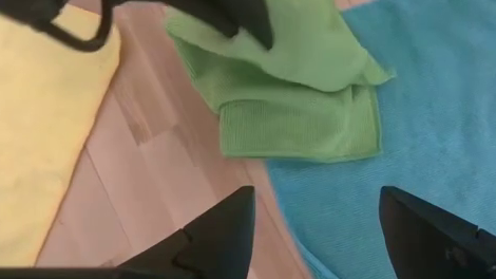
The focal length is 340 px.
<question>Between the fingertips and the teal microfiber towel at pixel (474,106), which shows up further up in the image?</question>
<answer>the teal microfiber towel at pixel (474,106)</answer>
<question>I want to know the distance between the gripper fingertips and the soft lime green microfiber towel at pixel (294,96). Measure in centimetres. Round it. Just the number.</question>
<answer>18</answer>
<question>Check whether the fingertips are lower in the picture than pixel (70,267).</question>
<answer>no</answer>
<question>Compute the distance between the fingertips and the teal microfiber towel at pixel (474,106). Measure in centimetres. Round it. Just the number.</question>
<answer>25</answer>
